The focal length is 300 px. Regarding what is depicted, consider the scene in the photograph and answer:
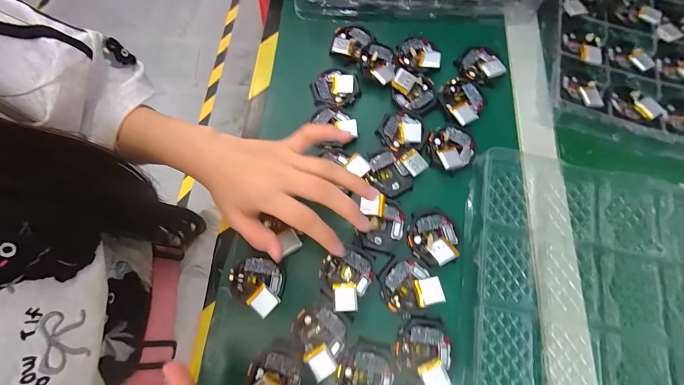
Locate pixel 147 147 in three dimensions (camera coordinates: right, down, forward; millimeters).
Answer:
(-177, -41, 274)

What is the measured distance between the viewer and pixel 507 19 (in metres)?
0.369

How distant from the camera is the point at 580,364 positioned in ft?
0.841

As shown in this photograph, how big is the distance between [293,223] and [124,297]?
18.9 centimetres

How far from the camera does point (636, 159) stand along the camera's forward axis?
13.04 inches

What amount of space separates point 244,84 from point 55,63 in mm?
1070

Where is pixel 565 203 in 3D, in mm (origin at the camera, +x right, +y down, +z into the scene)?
(223, 11, 300)

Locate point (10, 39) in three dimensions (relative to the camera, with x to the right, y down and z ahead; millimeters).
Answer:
(-258, -119, 234)

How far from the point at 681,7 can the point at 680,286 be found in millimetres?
359

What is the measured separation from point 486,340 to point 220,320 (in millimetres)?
234

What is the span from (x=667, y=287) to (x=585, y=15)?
1.026 ft

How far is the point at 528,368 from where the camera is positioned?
253 mm

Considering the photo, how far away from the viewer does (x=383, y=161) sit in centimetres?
31.0

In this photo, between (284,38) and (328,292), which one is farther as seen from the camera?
(284,38)

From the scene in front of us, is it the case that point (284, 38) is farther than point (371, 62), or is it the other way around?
point (284, 38)

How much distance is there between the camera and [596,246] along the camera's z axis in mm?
284

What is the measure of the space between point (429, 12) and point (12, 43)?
403 millimetres

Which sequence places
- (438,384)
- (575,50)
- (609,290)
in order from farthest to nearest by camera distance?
(575,50), (609,290), (438,384)

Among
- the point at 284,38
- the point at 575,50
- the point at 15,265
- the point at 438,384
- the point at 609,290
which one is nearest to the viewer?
the point at 15,265

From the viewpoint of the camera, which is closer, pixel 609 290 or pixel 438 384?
pixel 438 384

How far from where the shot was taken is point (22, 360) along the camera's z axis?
0.168 meters

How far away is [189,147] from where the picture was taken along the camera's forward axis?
0.269 metres

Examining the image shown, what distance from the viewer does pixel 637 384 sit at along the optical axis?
253 millimetres
